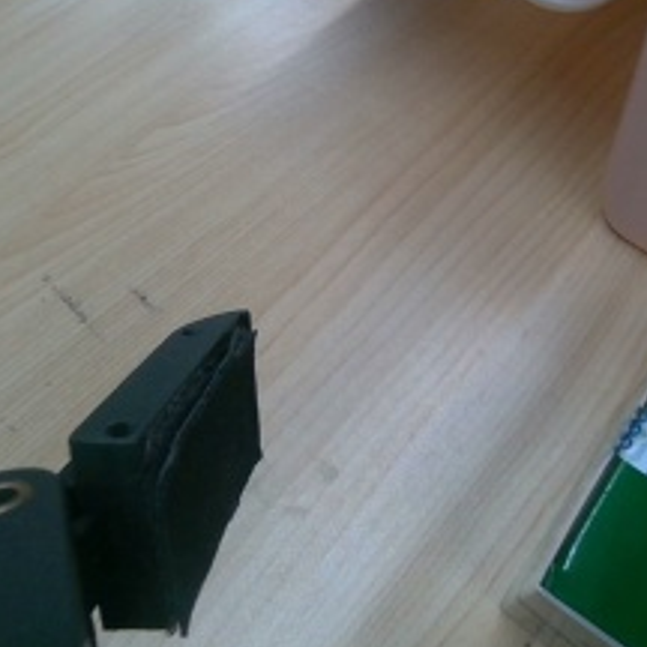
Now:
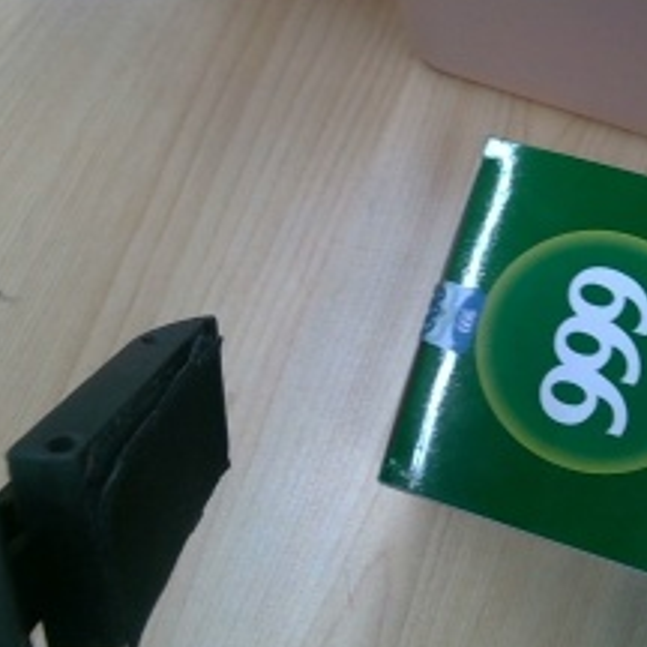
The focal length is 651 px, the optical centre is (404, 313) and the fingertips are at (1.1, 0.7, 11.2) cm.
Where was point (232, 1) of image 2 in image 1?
[445, 124]
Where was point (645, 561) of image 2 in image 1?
out of view
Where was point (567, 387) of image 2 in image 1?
out of view
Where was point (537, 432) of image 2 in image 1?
out of view
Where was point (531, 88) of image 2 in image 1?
out of view
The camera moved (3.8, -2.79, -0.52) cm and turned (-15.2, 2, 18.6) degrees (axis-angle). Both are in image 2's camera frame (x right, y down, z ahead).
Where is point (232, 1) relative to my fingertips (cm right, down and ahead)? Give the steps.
Match in image 1: (445, 124)
Lens distortion: small
Without the rotation = (445, 124) rotated by (15.2, -2, -18.6) degrees = (326, -81)
Disparity in x = 326 - 232 = 94 px
Pixels from centre = 326 - 404 = -78 px
Depth = (focal length * move right - pixels from centre * move ahead) / disparity = (651 * 3.8 - (-78) * (-0.52)) / 94 = (2473.8 - 40.56) / 94 = 2433.24 / 94 = 25.9 cm
Right of the camera = (x - centre x) * depth / focal length = (232 - 404) * 25.9 / 651 = -6.8 cm
Down from the camera = (y - centre y) * depth / focal length = (1 - 313) * 25.9 / 651 = -12.4 cm
Offset = (right, down, depth) - fingertips = (-6.8, -12.4, 25.9) - (1.1, 0.7, 11.2) = (-7.9, -13.1, 14.7) cm
Between the fingers? no
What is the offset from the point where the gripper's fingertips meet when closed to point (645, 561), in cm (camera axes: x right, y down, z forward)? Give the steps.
Match in image 1: out of view, so can't triangulate
Estimated depth ~ 13.4 cm
Right of the camera = (x - centre x) * depth / focal length = (645 - 404) * 13.4 / 651 = 5.0 cm
Down from the camera = (y - centre y) * depth / focal length = (561 - 313) * 13.4 / 651 = 5.1 cm
Offset = (right, down, depth) - fingertips = (5.0, 5.1, 13.4) - (1.1, 0.7, 11.2) = (3.9, 4.4, 2.2) cm
Between the fingers? no
